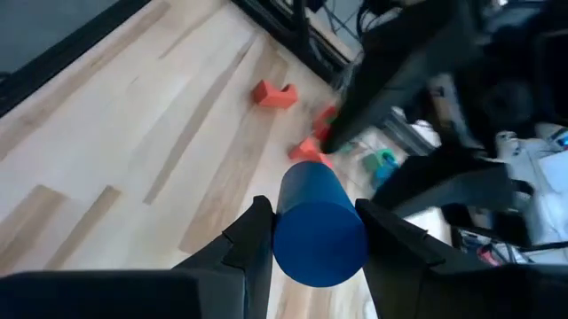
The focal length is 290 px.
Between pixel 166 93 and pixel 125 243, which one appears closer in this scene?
pixel 125 243

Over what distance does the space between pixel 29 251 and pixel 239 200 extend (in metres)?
0.193

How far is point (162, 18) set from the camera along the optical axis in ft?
1.263

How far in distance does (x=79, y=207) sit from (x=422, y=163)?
0.914ft

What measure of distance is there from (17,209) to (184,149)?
5.99 inches

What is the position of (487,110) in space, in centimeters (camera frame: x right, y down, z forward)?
(10.1, -2.6, 14.4)

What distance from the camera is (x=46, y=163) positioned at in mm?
247

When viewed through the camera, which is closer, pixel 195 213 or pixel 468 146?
pixel 468 146

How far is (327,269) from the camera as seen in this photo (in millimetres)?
90

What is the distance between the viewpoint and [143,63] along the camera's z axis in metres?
0.341

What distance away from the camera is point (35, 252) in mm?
221

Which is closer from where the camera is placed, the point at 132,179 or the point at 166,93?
the point at 132,179

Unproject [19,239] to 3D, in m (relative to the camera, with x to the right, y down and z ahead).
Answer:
(-0.208, 0.060, 0.218)

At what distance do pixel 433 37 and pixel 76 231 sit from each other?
11.55 inches

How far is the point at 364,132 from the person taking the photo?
0.123 meters

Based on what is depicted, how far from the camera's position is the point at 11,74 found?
0.254 metres

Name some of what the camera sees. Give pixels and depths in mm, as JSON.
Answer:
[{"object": "blue cylinder block", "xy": [317, 225], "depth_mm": 87}]

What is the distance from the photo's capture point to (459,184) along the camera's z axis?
142 millimetres
